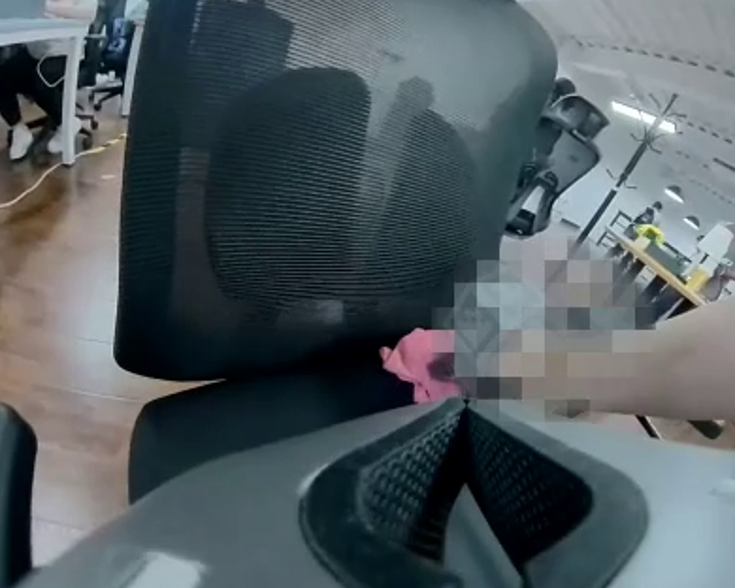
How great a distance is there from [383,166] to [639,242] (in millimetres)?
1663

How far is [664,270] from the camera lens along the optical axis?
84.0 centimetres

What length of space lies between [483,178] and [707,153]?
5.043 metres

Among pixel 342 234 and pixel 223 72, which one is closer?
pixel 223 72

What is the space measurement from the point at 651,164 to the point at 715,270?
394.1 centimetres

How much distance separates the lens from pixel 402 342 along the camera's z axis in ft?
1.386

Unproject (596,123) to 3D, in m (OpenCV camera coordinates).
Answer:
(0.995, -0.795, 0.875)

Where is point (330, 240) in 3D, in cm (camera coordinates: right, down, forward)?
(-3.6, -5.0, 27.6)

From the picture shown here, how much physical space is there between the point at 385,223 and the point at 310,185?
0.085 metres

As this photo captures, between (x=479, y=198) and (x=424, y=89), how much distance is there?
0.147 metres

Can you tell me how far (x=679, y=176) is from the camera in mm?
2369

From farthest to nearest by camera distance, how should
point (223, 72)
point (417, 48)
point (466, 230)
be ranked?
point (466, 230), point (417, 48), point (223, 72)

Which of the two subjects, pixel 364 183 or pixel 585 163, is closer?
pixel 364 183

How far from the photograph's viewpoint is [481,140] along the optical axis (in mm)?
284

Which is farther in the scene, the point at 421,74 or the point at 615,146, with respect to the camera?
the point at 615,146

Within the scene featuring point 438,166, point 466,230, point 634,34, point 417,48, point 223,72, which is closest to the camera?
point 223,72

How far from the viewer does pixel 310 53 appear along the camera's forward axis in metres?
0.192

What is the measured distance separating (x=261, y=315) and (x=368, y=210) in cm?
14.8

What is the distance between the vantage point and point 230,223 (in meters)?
0.233

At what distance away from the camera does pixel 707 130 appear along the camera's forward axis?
1.681 m

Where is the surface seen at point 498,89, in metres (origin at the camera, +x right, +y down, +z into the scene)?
(0.138, -0.241, 0.258)

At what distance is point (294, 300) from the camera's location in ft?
0.974

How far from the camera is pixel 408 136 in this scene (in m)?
0.253
